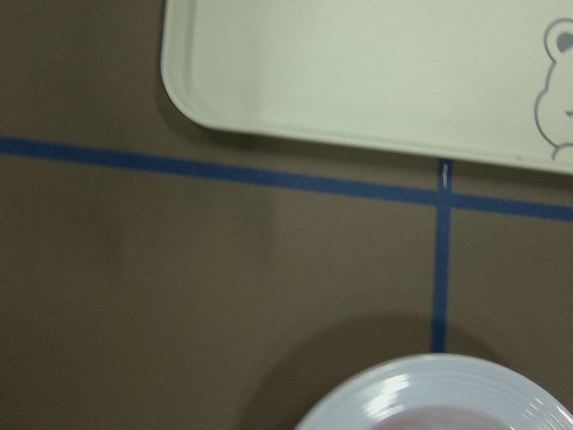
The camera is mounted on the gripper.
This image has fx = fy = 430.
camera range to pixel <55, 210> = 0.261 m
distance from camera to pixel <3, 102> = 0.263 m
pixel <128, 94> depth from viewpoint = 0.269 m
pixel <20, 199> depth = 0.260 m
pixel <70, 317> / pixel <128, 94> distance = 0.141 m
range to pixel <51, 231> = 0.260 m
